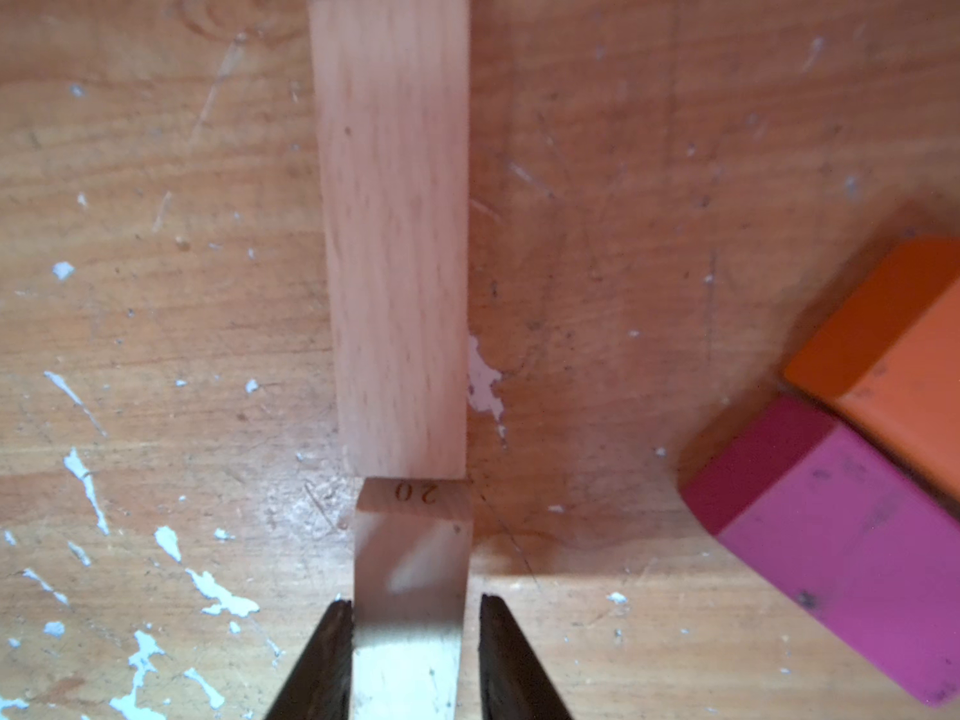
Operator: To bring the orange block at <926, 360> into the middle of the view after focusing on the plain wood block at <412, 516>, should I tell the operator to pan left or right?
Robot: Right.
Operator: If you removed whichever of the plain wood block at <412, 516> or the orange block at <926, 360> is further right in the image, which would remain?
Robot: The plain wood block.
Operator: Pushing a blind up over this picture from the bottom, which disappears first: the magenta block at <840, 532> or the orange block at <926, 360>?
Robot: The magenta block.
